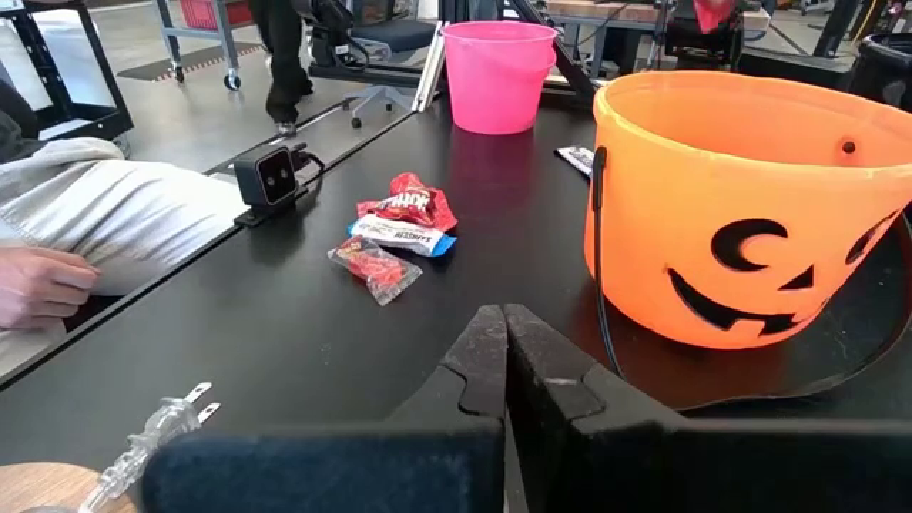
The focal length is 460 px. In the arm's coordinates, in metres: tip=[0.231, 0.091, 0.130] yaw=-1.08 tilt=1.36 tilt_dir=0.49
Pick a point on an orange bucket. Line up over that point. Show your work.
Orange bucket: pixel (758, 185)
Where the gripper would land: below the image
Error right in the image ~ 0.126 m
Error up in the image ~ 0.109 m
Image right, in the arm's axes = (cos(yaw), sin(yaw)) = (cos(-1.08), sin(-1.08)) = (0.471, -0.882)
Image up, in the arm's axes = (-sin(yaw), cos(yaw)) = (0.882, 0.471)
Move = error right * image right + error up * image up = 0.126 * (0.471, -0.882) + 0.109 * (0.882, 0.471) = (0.155, -0.060) m
Target = tip + move = (0.231, 0.091) + (0.155, -0.060) = (0.386, 0.031) m
Distance to move = sqrt(0.155**2 + (-0.060)**2) = 0.166 m
Lined up before moving (within 0.02 m)? 0.166 >= 0.02, so no
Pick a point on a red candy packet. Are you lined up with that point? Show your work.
Red candy packet: pixel (416, 205)
Where the gripper would land: below the image
Error right in the image ~ -0.041 m
Error up in the image ~ 0.274 m
Image right, in the arm's axes = (cos(yaw), sin(yaw)) = (cos(-1.08), sin(-1.08)) = (0.471, -0.882)
Image up, in the arm's axes = (-sin(yaw), cos(yaw)) = (0.882, 0.471)
Move = error right * image right + error up * image up = -0.041 * (0.471, -0.882) + 0.274 * (0.882, 0.471) = (0.222, 0.165) m
Target = tip + move = (0.231, 0.091) + (0.222, 0.165) = (0.453, 0.256) m
Distance to move = sqrt(0.222**2 + 0.165**2) = 0.277 m
Lined up (within 0.02 m)? 0.277 >= 0.02, so no
